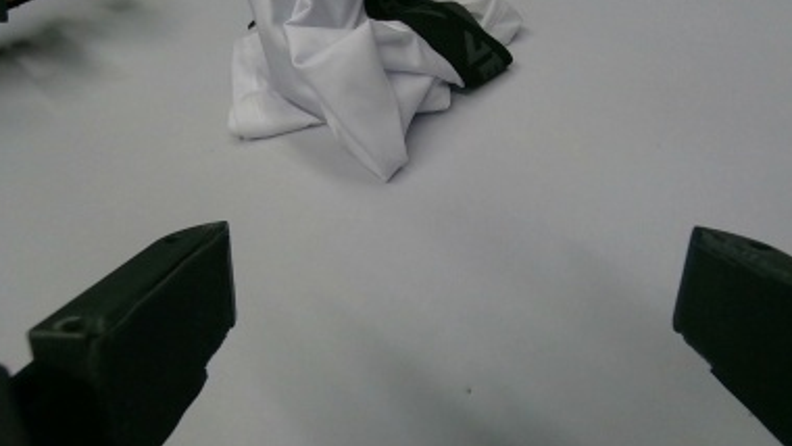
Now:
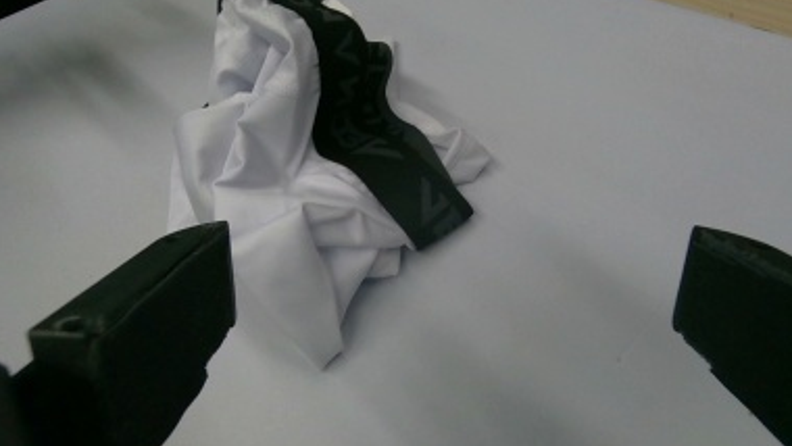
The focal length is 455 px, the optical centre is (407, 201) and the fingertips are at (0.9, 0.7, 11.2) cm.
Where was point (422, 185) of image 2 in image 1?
[465, 34]
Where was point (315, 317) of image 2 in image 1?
[383, 127]
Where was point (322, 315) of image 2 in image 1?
[388, 126]
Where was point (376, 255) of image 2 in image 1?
[431, 82]
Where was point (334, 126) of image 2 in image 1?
out of view
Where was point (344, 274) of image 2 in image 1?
[405, 94]
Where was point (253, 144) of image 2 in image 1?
out of view
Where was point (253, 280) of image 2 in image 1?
[328, 86]
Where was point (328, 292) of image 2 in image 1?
[393, 104]
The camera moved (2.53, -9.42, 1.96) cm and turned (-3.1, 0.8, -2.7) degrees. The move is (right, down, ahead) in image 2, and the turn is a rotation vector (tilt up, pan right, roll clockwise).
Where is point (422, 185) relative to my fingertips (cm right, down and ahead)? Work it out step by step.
Match in image 1: (465, 34)
Lens distortion: small
Corrected for the turn = (465, 34) rotated by (3.1, -0.8, 2.7) degrees = (468, 9)
Shift in y = 9 - 185 = -176 px
Pixels from centre = 9 - 201 = -192 px
Depth = (focal length · move down - pixels from centre · move ahead) / shift = (455 · (-9.42) - (-192) · 1.96) / (-176) = (-4286.1 - (-376.32)) / (-176) = -3909.78 / (-176) = 22.2 cm
Right of the camera = (x - centre x) · depth / focal length = (422 - 407) · 22.2 / 455 = 0.7 cm
Down from the camera = (y - centre y) · depth / focal length = (185 - 201) · 22.2 / 455 = -0.8 cm
From the fingertips = (right, down, depth) - fingertips = (0.7, -0.8, 22.2) - (0.9, 0.7, 11.2) = (-0.2, -1.5, 11.0) cm
Between the fingers? no
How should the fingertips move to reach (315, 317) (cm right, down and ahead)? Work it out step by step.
Match in image 1: (383, 127)
Lens distortion: small
Corrected for the turn = (383, 127) rotated by (3.1, -0.8, 2.7) degrees = (380, 100)
Shift in y = 100 - 317 = -217 px
Pixels from centre = 100 - 201 = -101 px
Depth = (focal length · move down - pixels from centre · move ahead) / shift = (455 · (-9.42) - (-101) · 1.96) / (-217) = (-4286.1 - (-197.96)) / (-217) = -4088.14 / (-217) = 18.8 cm
Right of the camera = (x - centre x) · depth / focal length = (315 - 407) · 18.8 / 455 = -3.8 cm
Down from the camera = (y - centre y) · depth / focal length = (317 - 201) · 18.8 / 455 = 4.8 cm
From the fingertips = (right, down, depth) - fingertips = (-3.8, 4.8, 18.8) - (0.9, 0.7, 11.2) = (-4.7, 4.1, 7.6) cm
Between the fingers? no
